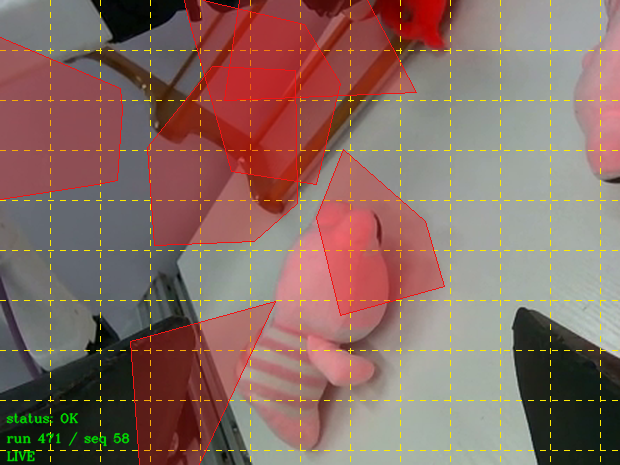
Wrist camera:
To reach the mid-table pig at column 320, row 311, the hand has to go left.
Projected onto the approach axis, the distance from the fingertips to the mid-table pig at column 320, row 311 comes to 15.7 cm.
